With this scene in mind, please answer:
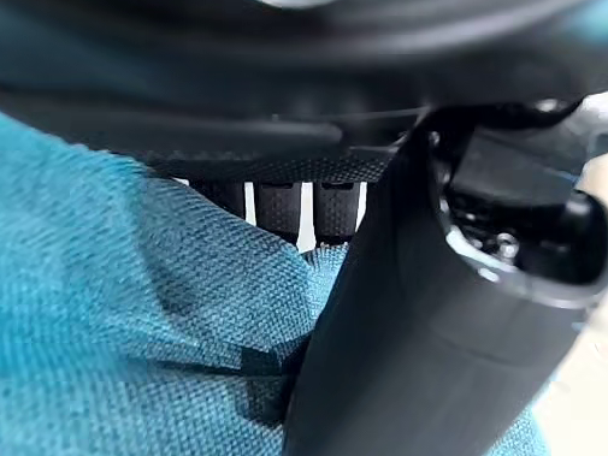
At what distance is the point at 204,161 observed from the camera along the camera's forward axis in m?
0.09

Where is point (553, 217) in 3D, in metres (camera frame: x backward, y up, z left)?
(-0.074, 0.002, -0.052)

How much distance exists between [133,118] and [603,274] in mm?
87

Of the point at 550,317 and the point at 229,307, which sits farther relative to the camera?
the point at 229,307

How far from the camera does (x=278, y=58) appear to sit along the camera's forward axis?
2.04 inches

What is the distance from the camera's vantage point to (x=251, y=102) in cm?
5.9

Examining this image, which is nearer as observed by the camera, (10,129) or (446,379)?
(446,379)

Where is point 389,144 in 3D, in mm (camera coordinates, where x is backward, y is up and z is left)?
(-80, 18, -19)

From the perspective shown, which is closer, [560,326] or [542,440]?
[560,326]

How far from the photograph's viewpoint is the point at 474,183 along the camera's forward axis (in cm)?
7.7

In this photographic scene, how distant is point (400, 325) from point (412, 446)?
0.105ft

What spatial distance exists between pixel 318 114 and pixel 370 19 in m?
0.02

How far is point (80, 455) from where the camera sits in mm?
88

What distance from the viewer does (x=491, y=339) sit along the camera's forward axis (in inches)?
2.76

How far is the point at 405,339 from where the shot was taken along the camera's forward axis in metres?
0.08

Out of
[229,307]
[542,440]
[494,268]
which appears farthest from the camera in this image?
[542,440]

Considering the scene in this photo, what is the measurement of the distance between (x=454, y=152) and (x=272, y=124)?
1.53 inches

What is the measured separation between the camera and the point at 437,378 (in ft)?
0.25

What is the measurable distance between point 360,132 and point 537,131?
0.04 metres

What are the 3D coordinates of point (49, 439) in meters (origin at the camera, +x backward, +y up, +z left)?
(-0.088, -0.049, 0.059)

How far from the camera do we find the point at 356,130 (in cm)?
6.9

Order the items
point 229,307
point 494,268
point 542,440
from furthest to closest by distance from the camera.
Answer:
point 542,440, point 229,307, point 494,268
